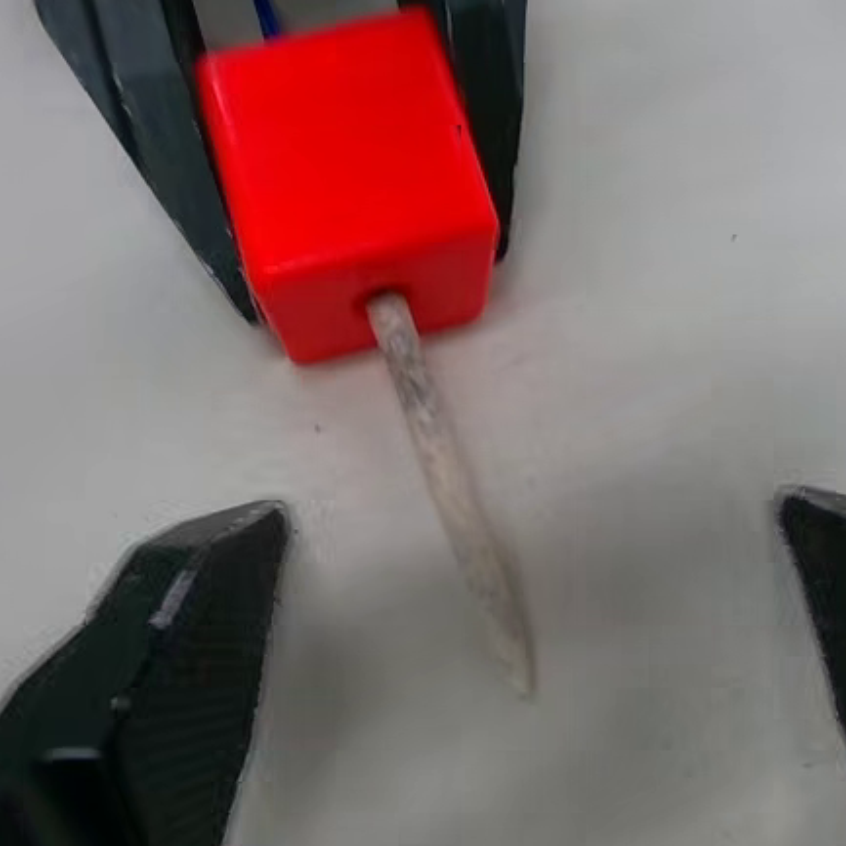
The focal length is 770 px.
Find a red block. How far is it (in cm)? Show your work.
Pixel: (350, 174)
Edge pixels: (232, 216), (473, 151)
Span in the image = √((473 - 232)² + (216 - 151)²) = 250 px
Physical span ≈ 3.0 cm
Depth = focal length × physical span / span in the image = 770 × 3.0 / 250 = 9.2 cm
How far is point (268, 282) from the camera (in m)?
0.09
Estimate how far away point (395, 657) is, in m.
0.10
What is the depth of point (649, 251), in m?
0.12
